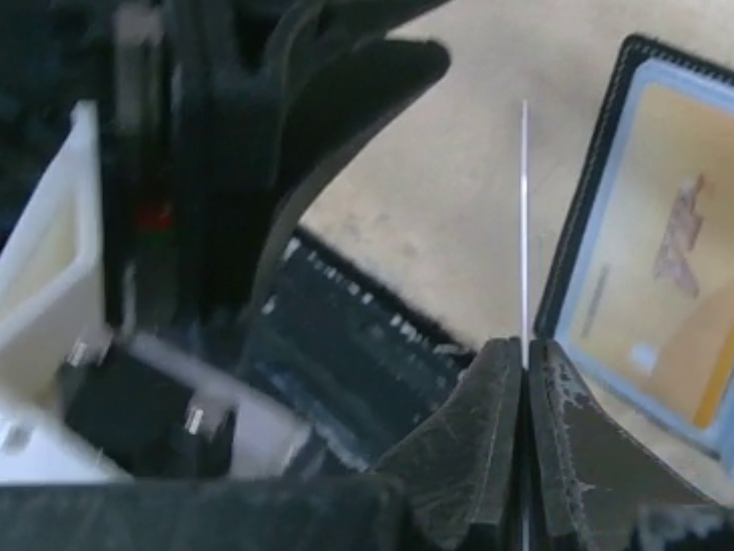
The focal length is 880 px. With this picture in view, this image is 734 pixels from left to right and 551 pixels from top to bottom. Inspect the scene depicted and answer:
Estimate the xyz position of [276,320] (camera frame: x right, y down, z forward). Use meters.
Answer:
(-0.038, 0.019, 0.402)

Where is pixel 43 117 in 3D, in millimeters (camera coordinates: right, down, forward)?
(-58, -29, 171)

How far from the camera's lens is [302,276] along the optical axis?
384mm

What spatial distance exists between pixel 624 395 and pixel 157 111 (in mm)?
163

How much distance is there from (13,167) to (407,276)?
0.183 m

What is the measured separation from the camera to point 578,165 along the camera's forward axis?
0.880 ft

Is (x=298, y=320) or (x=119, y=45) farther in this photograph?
(x=298, y=320)

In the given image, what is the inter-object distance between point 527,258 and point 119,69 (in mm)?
172

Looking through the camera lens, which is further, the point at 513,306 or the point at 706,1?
the point at 513,306

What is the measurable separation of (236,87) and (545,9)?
155 millimetres

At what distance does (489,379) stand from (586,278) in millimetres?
150

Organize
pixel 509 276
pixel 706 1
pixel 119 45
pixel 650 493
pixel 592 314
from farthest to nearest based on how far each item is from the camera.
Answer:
pixel 509 276 > pixel 592 314 > pixel 706 1 > pixel 119 45 > pixel 650 493

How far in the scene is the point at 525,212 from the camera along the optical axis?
11.33 inches

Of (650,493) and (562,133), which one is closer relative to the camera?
(650,493)

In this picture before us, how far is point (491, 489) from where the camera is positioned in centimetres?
8.1

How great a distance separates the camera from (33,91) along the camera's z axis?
17.0cm

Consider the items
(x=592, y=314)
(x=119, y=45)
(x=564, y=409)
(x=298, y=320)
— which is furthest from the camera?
(x=298, y=320)

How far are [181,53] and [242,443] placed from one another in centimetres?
6.4

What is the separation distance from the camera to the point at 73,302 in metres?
0.137

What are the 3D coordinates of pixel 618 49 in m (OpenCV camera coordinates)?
(0.075, -0.068, 0.250)

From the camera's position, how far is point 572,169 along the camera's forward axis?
270 mm

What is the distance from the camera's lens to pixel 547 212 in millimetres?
280

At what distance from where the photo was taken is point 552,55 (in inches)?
10.64
